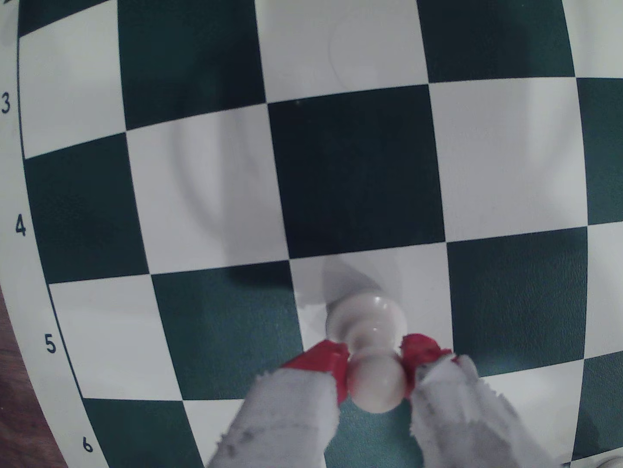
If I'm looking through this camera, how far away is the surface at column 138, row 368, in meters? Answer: 0.140 meters
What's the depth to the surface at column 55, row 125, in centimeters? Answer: 12.6 centimeters
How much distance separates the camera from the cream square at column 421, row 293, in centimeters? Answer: 12.6 centimeters
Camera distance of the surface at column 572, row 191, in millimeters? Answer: 117 millimeters
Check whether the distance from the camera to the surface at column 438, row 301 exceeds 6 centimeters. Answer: Yes
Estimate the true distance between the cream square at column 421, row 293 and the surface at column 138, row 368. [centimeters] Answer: 8.1 centimeters
